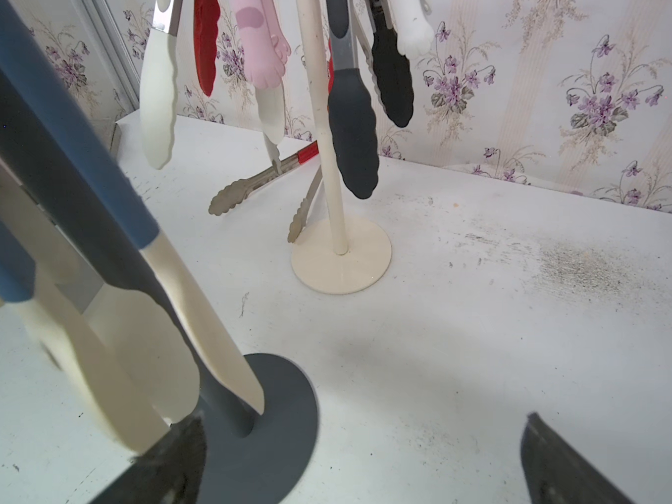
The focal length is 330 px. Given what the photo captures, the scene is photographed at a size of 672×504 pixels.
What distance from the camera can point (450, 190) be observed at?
0.539 metres

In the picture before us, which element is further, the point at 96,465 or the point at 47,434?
the point at 47,434

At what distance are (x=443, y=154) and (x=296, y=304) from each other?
0.402 metres

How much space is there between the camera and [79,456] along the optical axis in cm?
32.4

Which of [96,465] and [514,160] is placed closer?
[96,465]

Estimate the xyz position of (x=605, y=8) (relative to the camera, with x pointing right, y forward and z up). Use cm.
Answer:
(35.6, 41.2, 29.9)

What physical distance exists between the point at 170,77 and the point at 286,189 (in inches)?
13.02

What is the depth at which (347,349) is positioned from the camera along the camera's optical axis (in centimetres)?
36.9

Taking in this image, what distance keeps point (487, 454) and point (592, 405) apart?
0.117 metres

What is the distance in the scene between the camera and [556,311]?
0.377 meters

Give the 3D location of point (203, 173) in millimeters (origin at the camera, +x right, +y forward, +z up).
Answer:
(-241, 627, 136)

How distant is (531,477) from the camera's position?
8.6 cm

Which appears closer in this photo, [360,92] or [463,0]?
[360,92]

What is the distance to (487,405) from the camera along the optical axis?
31.6 cm

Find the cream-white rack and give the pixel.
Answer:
(319, 106)

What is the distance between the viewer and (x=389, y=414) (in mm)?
320

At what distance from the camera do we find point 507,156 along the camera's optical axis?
0.573 metres

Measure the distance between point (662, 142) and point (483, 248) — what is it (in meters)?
0.317
